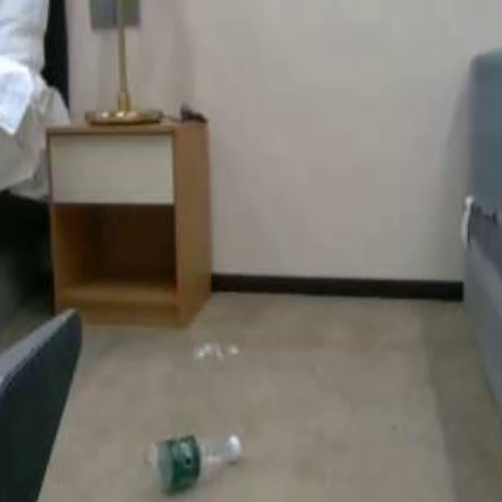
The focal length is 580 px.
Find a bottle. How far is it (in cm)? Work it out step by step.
Position in the image: (180, 461)
Edges: (154, 472), (241, 443)
Apparent size = √((241 - 154)² + (472 - 443)²) = 92 px
Real size ≈ 16.6 cm
Distance = focal length · real size / apparent size = 580 · 16.6 / 92 = 104.7 cm
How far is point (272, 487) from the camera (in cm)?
99.1
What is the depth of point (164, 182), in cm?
159.2
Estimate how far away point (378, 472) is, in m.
1.022
